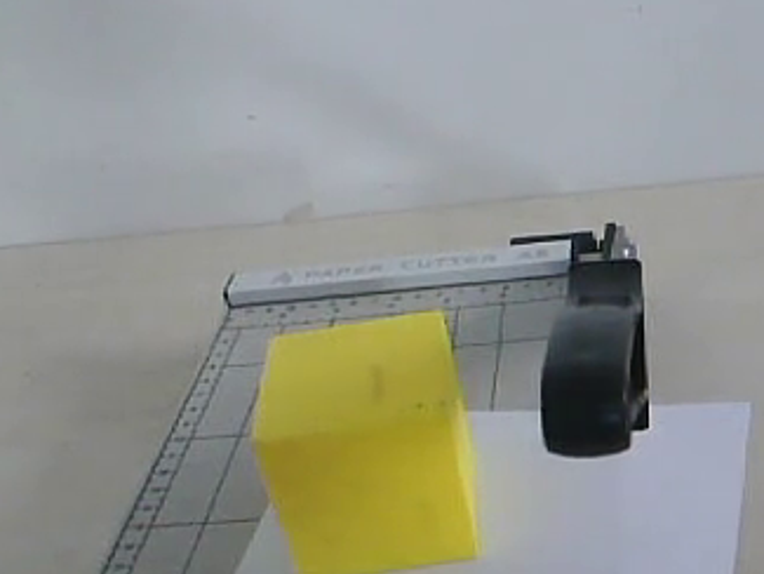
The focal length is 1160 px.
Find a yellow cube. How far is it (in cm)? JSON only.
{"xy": [360, 419], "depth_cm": 34.6}
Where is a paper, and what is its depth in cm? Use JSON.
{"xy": [628, 532], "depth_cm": 37.6}
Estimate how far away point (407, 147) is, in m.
0.655
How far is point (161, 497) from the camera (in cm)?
43.1
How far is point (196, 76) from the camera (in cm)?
64.0
